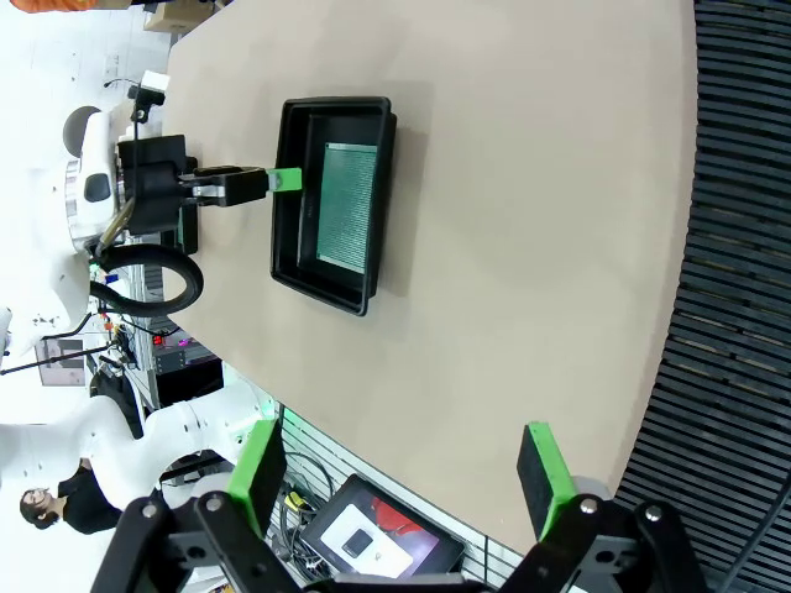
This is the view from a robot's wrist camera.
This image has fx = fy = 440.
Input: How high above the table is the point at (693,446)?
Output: roughly 0.9 inches
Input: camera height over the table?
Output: roughly 11.5 inches
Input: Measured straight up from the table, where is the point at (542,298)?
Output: roughly 0.0 inches
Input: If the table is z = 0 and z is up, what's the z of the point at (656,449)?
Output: roughly 0.9 inches
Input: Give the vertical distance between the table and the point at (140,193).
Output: roughly 7.6 inches
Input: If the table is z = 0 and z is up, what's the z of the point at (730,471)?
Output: roughly 0.9 inches
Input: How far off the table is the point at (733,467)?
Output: roughly 0.9 inches
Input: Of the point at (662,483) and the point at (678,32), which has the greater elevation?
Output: the point at (662,483)
